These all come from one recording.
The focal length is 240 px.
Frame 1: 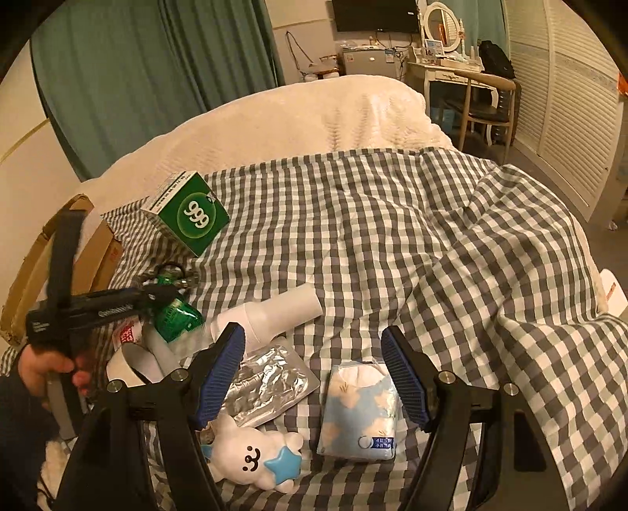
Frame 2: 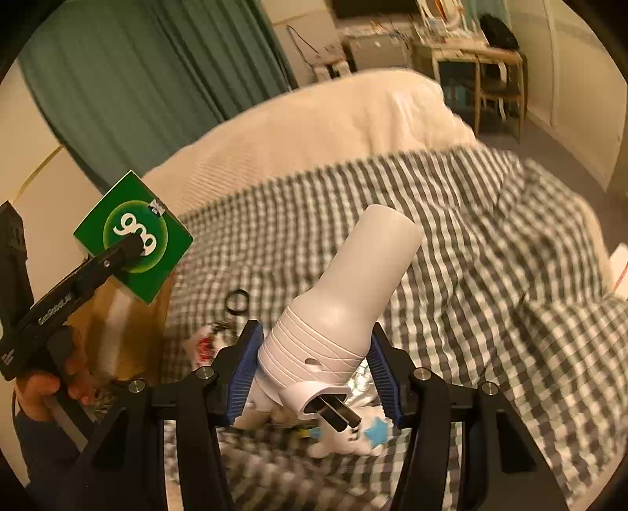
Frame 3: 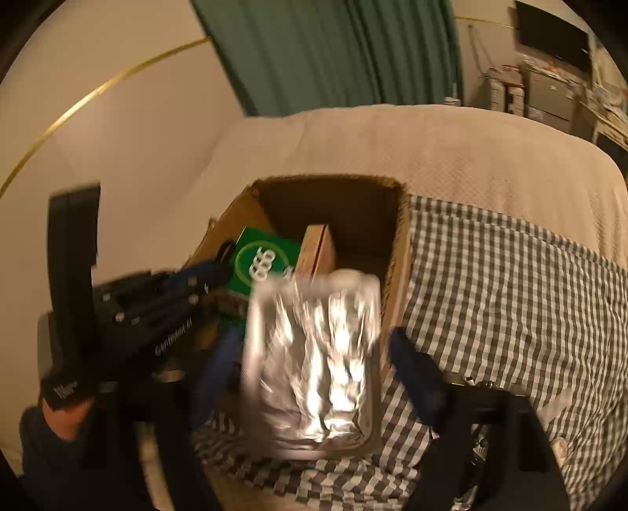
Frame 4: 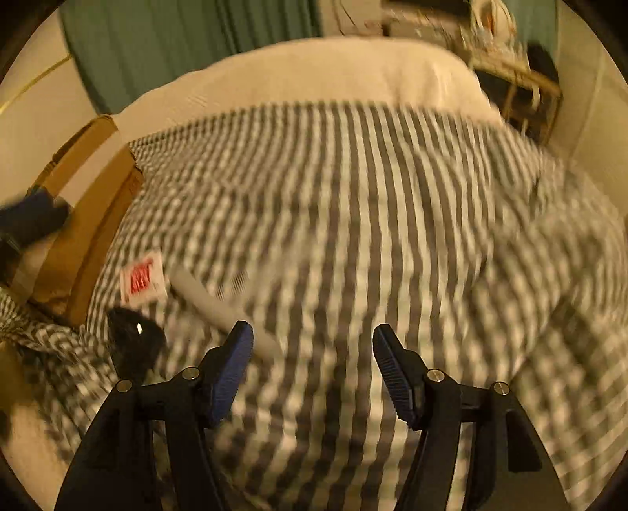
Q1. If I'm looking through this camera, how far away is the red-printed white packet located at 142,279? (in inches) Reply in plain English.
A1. The red-printed white packet located at 142,279 has a depth from the camera of 7.8 in.

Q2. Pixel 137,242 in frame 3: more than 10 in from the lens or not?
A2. Yes.

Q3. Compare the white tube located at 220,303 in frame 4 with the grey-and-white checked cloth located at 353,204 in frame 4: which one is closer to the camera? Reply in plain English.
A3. The nearer to the camera, of the white tube located at 220,303 in frame 4 and the grey-and-white checked cloth located at 353,204 in frame 4, is the white tube.

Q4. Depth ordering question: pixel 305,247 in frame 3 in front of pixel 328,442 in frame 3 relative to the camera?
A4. No.

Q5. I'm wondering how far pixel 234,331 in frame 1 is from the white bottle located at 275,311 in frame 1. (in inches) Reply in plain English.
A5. The direct distance between the white bottle located at 275,311 in frame 1 and pixel 234,331 in frame 1 works out to 3.5 in.

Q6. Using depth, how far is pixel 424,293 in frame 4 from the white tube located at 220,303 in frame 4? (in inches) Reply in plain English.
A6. Going straight from pixel 424,293 in frame 4 to the white tube located at 220,303 in frame 4 covers 6.2 in.

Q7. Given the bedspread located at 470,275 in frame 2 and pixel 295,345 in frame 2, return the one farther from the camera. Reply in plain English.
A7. Of the bedspread located at 470,275 in frame 2 and pixel 295,345 in frame 2, the one sitting further away is the bedspread located at 470,275 in frame 2.

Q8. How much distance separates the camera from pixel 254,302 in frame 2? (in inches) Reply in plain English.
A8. The distance from the camera to pixel 254,302 in frame 2 comes out to 12.4 in.

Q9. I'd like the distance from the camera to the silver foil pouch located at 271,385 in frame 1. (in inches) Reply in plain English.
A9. From where the picture was taken, the silver foil pouch located at 271,385 in frame 1 is about 6.5 in away.

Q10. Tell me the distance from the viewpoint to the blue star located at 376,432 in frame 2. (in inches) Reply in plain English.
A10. The blue star located at 376,432 in frame 2 is at a depth of 6.2 in.

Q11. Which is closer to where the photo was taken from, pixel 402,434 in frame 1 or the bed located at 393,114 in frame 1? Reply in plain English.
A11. Between pixel 402,434 in frame 1 and the bed located at 393,114 in frame 1, the one that comes first in depth is pixel 402,434 in frame 1.

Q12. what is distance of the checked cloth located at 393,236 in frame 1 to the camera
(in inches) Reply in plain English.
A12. As far as I can tell, the checked cloth located at 393,236 in frame 1 is 9.8 in from the camera.

